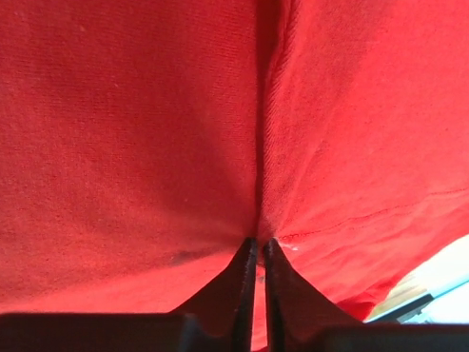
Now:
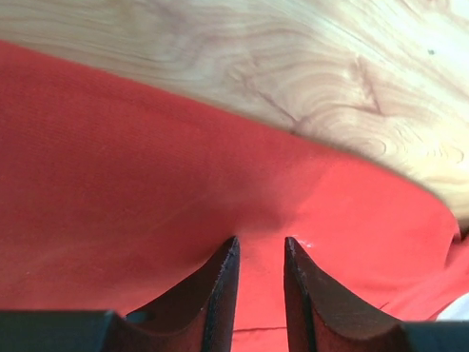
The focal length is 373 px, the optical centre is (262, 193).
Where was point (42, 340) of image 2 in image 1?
on the gripper
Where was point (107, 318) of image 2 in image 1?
on the gripper
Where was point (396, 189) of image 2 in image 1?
out of view
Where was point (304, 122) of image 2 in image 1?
out of view
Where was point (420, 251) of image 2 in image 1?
out of view
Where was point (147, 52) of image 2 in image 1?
out of view
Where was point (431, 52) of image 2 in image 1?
out of view
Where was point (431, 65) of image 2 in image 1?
out of view
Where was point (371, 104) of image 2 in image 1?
out of view
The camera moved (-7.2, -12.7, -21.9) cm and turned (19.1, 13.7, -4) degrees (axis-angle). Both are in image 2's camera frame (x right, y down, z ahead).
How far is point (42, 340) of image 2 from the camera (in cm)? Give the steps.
In image 1: it moves with the camera, so can't triangulate
Depth ≈ 3.1 cm
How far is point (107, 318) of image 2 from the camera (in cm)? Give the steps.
In image 1: it moves with the camera, so can't triangulate
Depth ≈ 3.3 cm
